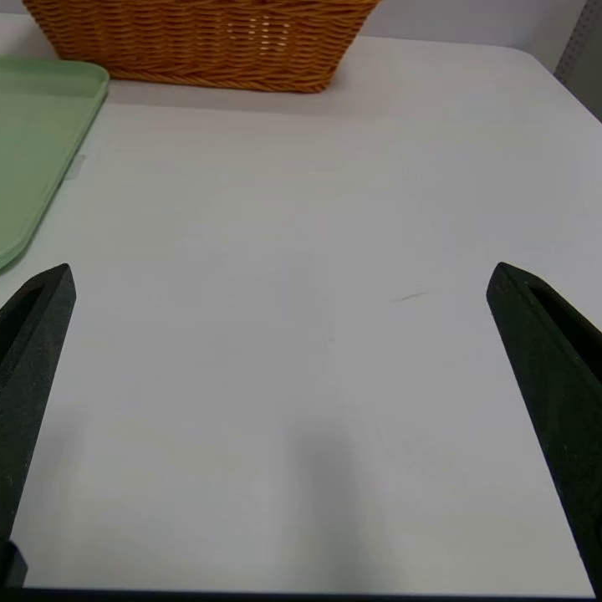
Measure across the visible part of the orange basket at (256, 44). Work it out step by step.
True size ≈ 23.3 cm
Opposite edges: (53, 46), (348, 46)
Size in the image = 348 - 53 = 295 px
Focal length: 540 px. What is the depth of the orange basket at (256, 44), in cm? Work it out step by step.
Distance from the camera = focal length × true size / size in the image = 540 × 23.3 / 295 = 42.7 cm
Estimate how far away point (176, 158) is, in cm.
36.1
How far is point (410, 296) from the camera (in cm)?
27.3
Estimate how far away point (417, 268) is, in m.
0.289
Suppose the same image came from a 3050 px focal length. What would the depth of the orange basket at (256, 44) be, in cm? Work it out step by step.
Distance from the camera = focal length × true size / size in the image = 3050 × 23.3 / 295 = 240.9 cm
